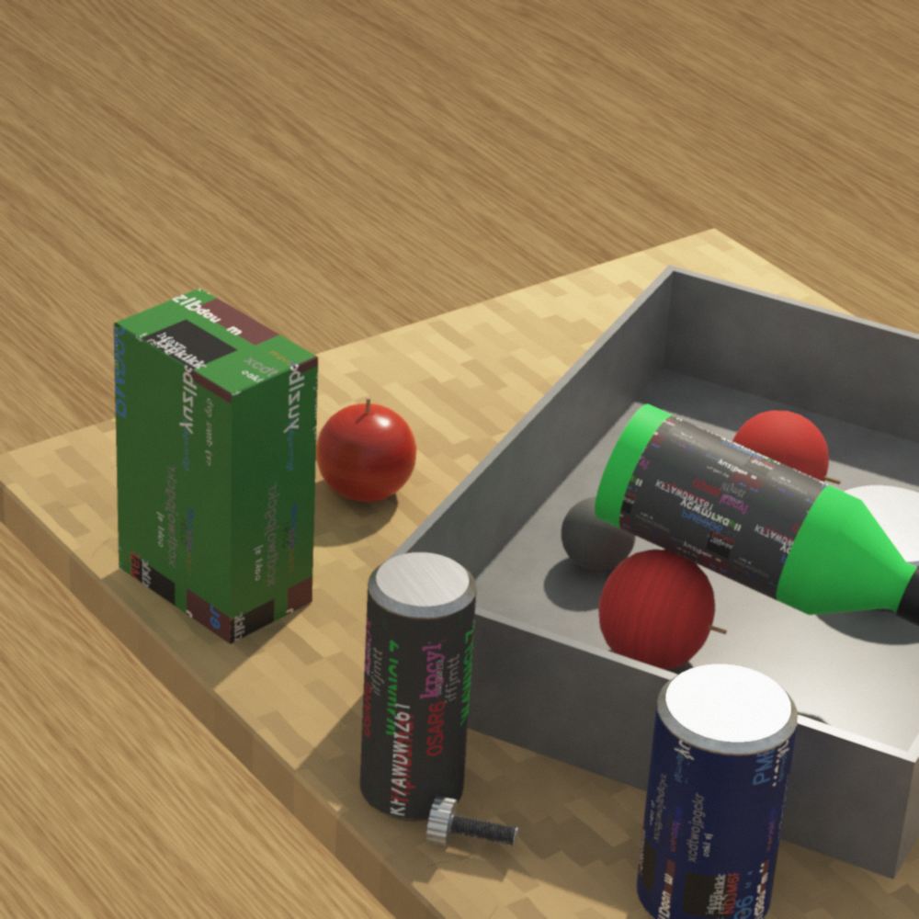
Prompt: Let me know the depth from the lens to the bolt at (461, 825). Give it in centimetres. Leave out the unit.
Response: 135

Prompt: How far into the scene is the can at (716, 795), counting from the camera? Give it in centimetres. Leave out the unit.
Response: 126

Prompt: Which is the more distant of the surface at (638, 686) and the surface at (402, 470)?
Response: surface at (402, 470)

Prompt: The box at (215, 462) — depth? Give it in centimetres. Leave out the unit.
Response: 144

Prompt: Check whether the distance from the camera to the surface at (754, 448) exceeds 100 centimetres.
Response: yes

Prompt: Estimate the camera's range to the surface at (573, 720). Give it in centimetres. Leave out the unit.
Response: 140

